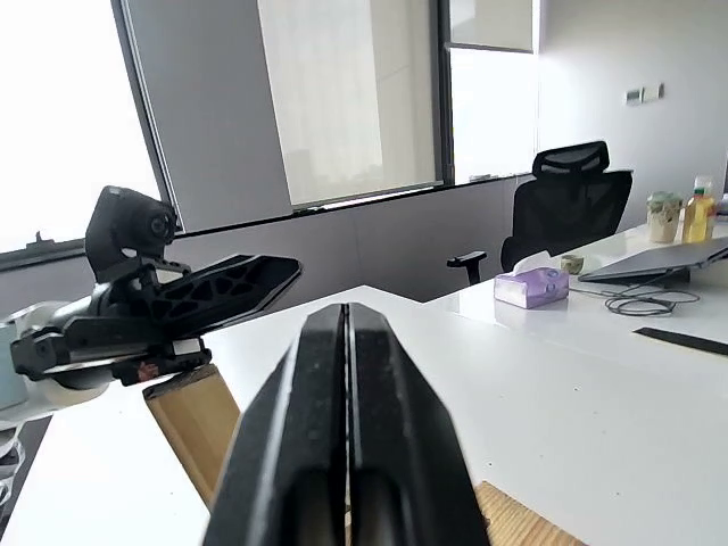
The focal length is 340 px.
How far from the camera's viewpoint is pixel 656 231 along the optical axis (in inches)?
40.22

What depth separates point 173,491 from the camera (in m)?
0.41

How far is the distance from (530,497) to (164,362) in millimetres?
341

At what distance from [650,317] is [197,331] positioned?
725mm

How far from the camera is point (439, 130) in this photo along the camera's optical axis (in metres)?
1.95

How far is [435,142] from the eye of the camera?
1.96 m

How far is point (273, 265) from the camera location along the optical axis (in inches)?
6.97

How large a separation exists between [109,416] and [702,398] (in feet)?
2.80

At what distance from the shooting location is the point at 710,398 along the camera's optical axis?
399 mm

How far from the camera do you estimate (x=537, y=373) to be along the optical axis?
0.50 meters

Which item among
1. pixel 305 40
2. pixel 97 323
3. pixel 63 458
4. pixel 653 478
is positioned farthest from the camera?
pixel 305 40

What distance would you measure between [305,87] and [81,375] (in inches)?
66.76

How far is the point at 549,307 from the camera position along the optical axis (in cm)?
70.5

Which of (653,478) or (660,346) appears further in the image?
(660,346)

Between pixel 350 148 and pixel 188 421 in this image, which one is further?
pixel 350 148

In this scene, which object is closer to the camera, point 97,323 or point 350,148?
point 97,323

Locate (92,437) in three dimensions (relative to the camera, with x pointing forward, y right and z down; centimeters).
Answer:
(54.0, -41.1, 22.7)

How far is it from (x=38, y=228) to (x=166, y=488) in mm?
1317

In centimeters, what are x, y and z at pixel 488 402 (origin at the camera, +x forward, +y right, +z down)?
(46.3, 17.9, 14.7)

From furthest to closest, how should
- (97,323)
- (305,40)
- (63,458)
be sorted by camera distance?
(305,40) > (63,458) > (97,323)

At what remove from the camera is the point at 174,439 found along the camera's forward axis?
194mm

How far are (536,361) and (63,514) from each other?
2.157 ft

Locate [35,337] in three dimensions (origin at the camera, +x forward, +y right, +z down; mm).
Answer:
(168, -156, 22)
